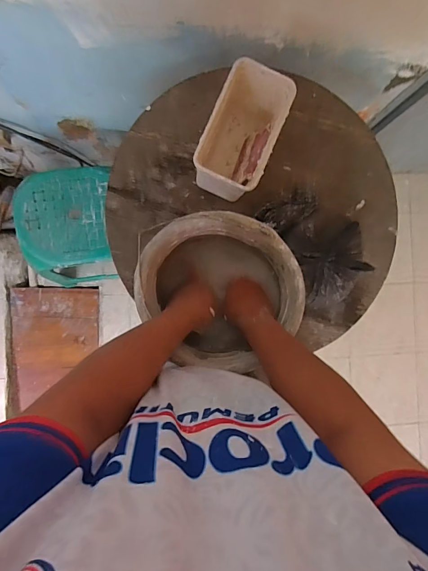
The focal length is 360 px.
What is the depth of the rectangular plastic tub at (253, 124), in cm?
63.9
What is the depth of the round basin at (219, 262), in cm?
60.3
